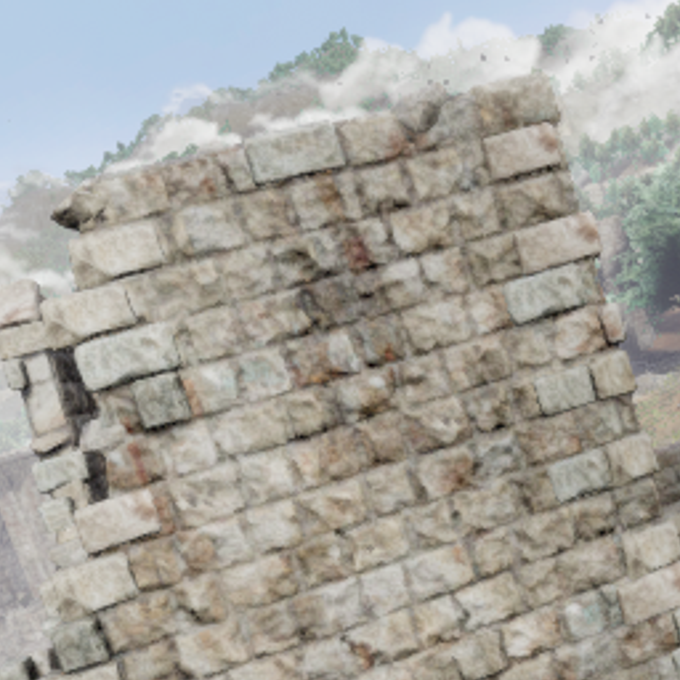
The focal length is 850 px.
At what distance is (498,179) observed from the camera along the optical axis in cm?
747

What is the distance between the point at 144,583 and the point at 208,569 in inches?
19.8

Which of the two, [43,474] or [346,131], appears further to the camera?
[43,474]

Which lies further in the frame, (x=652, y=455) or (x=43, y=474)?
(x=43, y=474)

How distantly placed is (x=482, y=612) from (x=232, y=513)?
2.33m

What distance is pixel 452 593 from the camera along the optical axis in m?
7.31

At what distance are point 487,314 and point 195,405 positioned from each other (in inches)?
102

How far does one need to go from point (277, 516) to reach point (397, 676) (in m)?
1.75

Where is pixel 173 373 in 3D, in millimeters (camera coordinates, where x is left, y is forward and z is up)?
(1274, 7206, -294)

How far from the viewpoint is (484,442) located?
7386 millimetres

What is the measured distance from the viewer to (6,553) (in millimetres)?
62654

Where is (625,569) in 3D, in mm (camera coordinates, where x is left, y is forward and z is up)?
(-2645, 7396, -2129)

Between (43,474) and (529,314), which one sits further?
(43,474)

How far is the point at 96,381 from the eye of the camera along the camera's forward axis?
717 centimetres

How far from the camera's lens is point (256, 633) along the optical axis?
23.6 feet

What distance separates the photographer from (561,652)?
7.33 meters

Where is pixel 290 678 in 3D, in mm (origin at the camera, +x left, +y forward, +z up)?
(388, 7197, -2888)

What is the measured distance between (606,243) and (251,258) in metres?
59.5

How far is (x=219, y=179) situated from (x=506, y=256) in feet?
8.14

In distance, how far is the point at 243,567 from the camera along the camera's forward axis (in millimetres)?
7225

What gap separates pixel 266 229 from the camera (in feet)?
24.2
